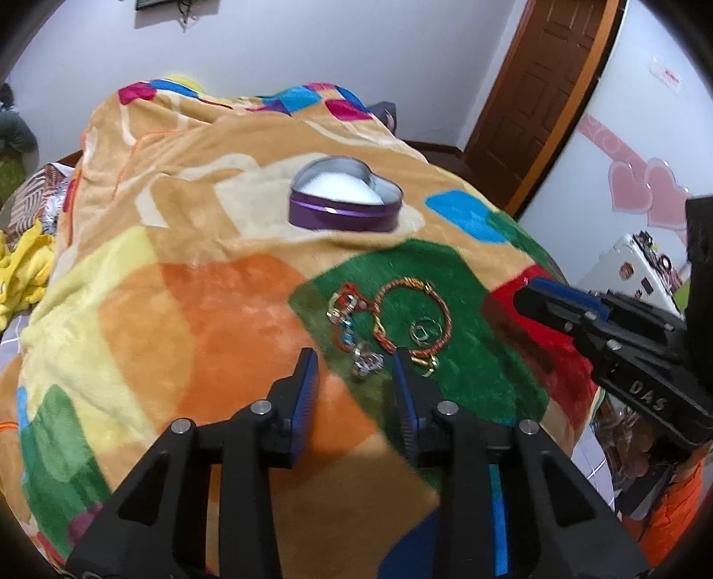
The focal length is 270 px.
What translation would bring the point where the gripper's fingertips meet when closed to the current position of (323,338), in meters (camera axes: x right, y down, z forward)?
(-0.019, -0.005, 0.024)

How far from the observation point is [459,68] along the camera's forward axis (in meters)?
1.356

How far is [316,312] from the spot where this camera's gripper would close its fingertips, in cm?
5.0

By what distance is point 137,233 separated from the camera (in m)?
0.139

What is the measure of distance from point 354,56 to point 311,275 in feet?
5.132

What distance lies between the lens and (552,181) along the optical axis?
90.1 centimetres

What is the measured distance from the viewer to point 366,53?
1.114 metres

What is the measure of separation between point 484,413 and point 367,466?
0.081 metres

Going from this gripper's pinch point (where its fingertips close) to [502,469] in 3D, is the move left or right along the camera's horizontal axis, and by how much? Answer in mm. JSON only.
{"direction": "right", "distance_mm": 42}

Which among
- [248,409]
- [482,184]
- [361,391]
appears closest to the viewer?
[248,409]

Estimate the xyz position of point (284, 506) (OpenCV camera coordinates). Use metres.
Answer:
(-0.030, 0.090, 0.083)

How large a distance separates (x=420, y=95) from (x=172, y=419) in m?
2.011

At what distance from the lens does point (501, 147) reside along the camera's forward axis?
5.314ft

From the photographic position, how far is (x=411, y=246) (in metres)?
0.217

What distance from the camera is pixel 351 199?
240mm

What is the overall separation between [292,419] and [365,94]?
1760mm

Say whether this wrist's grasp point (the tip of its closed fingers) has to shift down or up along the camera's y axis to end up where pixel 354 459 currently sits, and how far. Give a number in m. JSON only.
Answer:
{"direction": "down", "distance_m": 0.043}

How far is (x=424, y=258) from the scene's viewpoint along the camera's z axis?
8.51 inches

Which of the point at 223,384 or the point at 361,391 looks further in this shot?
the point at 361,391

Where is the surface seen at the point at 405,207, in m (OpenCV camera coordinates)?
(0.051, -0.084, 0.278)

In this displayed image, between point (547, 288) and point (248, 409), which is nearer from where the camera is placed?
point (248, 409)

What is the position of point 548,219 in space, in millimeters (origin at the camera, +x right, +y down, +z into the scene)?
(845, -299, 973)

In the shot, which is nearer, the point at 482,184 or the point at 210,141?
the point at 210,141

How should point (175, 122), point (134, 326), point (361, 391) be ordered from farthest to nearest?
point (175, 122)
point (361, 391)
point (134, 326)

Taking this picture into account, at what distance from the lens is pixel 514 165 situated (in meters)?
1.571

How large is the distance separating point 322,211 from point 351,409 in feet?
0.503

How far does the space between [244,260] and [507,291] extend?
21.4 centimetres
